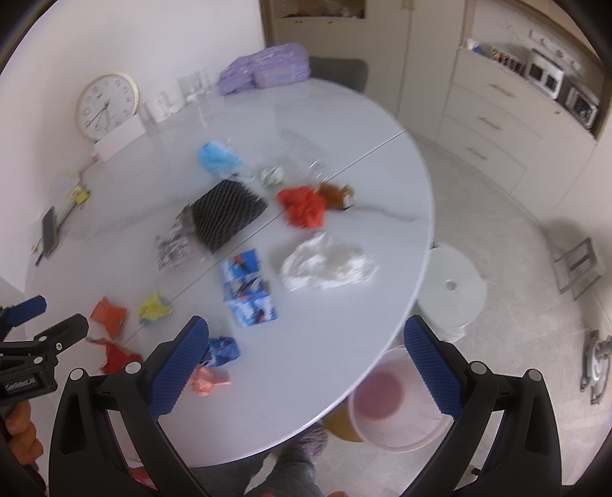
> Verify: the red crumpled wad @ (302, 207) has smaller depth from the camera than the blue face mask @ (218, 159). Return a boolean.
True
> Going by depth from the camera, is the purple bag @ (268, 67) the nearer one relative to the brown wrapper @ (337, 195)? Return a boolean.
False
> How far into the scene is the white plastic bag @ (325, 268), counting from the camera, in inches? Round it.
About 12 inches
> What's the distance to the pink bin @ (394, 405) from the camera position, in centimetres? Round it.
About 55 centimetres
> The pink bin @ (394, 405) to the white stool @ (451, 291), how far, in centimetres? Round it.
About 38 centimetres
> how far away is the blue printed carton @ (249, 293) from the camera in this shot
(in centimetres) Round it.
About 25 centimetres
